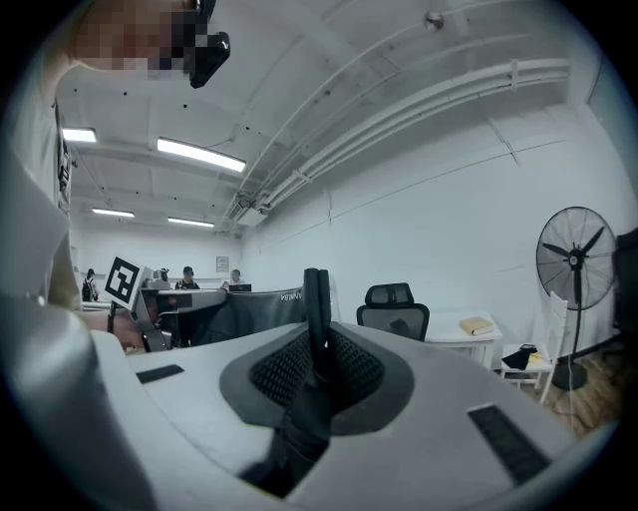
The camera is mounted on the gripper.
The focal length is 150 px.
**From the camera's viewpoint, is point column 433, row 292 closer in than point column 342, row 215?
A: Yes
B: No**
A

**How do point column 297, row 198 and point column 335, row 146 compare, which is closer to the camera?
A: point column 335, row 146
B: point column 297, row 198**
A

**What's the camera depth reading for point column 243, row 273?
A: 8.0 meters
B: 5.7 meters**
B

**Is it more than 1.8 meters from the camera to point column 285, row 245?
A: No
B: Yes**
B

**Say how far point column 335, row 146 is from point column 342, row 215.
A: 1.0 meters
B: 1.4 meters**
A

